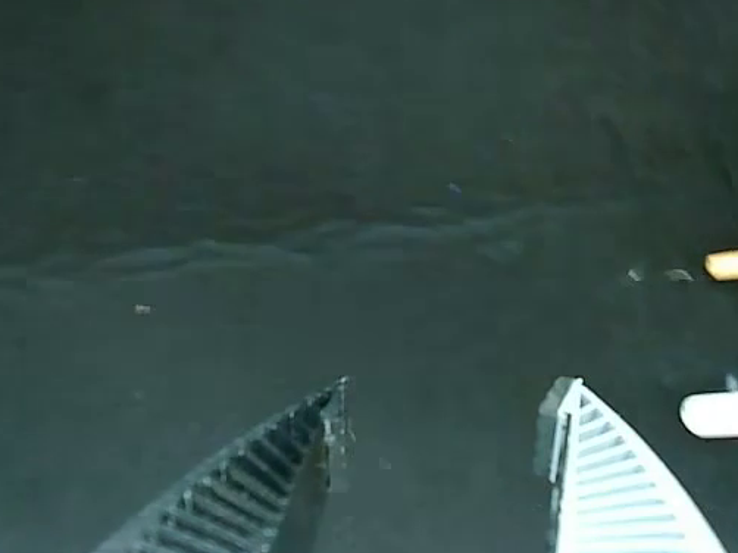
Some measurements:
Estimate depth: point (x=363, y=211). Use inches.
~8.9 in

Measure the straight-line distance from point (x=78, y=155) to point (x=430, y=464). Use inches.
~6.5 in

Quick sanity check: point (x=722, y=149) more than 3.6 in out from the camera?
yes

Range to point (x=430, y=464) (inches)?
~8.9 in

What distance is point (x=93, y=174) from the camera at (inches)?
~9.6 in

Distance of point (x=422, y=334) from the lens (inches)?
~8.8 in

